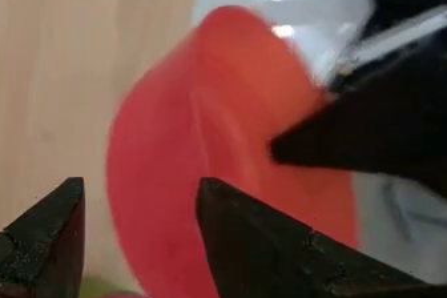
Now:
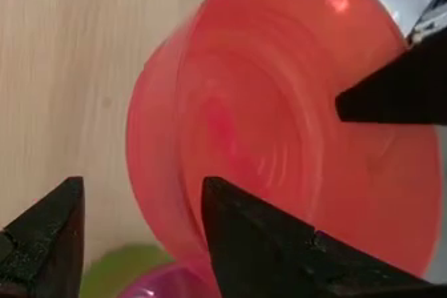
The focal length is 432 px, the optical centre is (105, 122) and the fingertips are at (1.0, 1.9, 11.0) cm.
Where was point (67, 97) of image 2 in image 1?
[4, 130]
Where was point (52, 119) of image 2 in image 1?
out of view
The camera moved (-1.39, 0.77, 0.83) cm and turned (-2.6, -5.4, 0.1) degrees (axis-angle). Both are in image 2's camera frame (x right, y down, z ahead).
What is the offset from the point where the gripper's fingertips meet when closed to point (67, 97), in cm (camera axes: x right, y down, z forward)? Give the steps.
Match in image 1: (4, 130)
Lens distortion: small
Corrected for the turn = (4, 130) rotated by (2.6, 5.4, -0.1) degrees = (46, 111)
Parallax in x = 46 - 67 = -21 px
Pixels from centre = 46 - 105 = -59 px
Depth = (focal length × move right - pixels from centre × move ahead) / parallax = (432 × (-1.39) - (-59) × 0.83) / (-21) = (-600.48 - (-48.97)) / (-21) = -551.51 / (-21) = 26.3 cm
Right of the camera = (x - centre x) × depth / focal length = (67 - 105) × 26.3 / 432 = -2.3 cm
Down from the camera = (y - centre y) × depth / focal length = (97 - 122) × 26.3 / 432 = -1.5 cm
From the fingertips = (right, down, depth) - fingertips = (-2.3, -1.5, 26.3) - (1.0, 1.9, 11.0) = (-3.3, -3.4, 15.3) cm
If I closed now, would that point be between the fingertips? no
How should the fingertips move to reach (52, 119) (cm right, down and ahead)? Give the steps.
Match in image 1: out of view, so can't triangulate
Estimated depth ≈ 25.9 cm
Right of the camera = (x - centre x) × depth / focal length = (52 - 105) × 25.9 / 432 = -3.2 cm
Down from the camera = (y - centre y) × depth / focal length = (119 - 122) × 25.9 / 432 = -0.2 cm
From the fingertips = (right, down, depth) - fingertips = (-3.2, -0.2, 25.9) - (1.0, 1.9, 11.0) = (-4.2, -2.1, 14.9) cm
If I closed now, would that point be between the fingertips? no
